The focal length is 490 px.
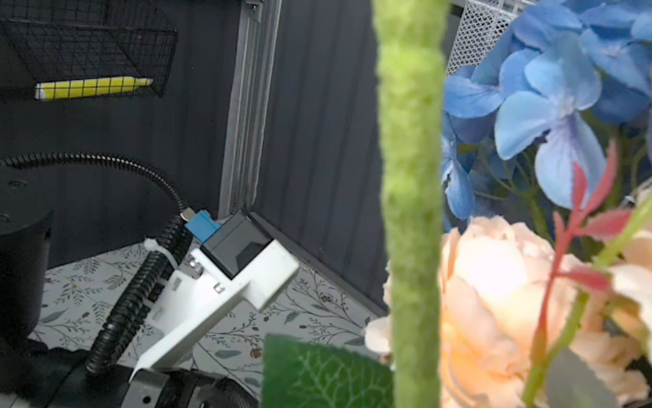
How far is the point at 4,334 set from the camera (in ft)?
0.742

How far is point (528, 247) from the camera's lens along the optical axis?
12.7cm

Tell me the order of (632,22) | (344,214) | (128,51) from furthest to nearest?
1. (344,214)
2. (128,51)
3. (632,22)

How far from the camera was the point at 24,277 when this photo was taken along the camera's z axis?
0.225m

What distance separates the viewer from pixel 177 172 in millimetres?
875

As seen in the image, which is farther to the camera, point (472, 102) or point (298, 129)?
point (298, 129)

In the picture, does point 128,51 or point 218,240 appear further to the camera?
point 128,51

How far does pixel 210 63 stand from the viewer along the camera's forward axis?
2.719 feet

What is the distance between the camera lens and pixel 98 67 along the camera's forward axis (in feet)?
2.117

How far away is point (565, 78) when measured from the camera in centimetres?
12.6

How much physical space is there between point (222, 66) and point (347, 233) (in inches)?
12.97

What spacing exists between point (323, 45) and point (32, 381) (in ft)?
1.996

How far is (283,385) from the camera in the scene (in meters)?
0.099

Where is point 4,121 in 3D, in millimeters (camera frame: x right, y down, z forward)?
(-376, -95, 678)

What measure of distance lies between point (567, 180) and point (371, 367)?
0.236 ft

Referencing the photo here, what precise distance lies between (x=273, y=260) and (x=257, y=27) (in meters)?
0.647

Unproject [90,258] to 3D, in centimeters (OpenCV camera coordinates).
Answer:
(-32.0, 6.9, 77.5)

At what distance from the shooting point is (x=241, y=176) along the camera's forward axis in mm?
940

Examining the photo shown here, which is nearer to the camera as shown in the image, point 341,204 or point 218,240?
point 218,240

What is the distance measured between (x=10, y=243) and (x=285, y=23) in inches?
26.04

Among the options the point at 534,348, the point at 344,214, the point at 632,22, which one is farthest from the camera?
the point at 344,214

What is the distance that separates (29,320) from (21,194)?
0.050 meters

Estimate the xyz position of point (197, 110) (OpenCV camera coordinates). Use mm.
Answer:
(-200, -145, 851)
